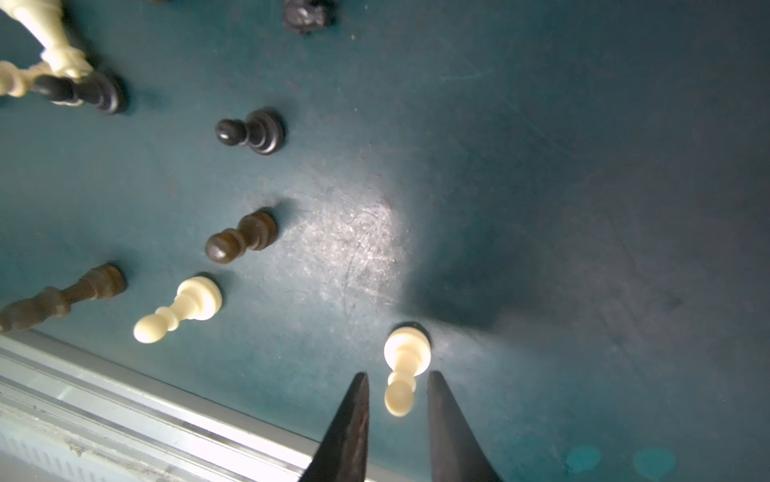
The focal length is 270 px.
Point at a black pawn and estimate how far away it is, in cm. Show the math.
Position in the image: (258, 133)
Endpoints: (222, 143), (282, 126)
Span in the image = sqrt((282 - 222)^2 + (143 - 126)^2) = 62 px
Real span ≈ 2.2 cm
Depth = focal length * real span / span in the image = 270 * 2.2 / 62 = 9.6 cm
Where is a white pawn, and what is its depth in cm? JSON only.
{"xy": [199, 295], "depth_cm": 13.3}
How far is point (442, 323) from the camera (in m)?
0.12
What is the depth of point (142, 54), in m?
0.11
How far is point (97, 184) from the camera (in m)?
0.14
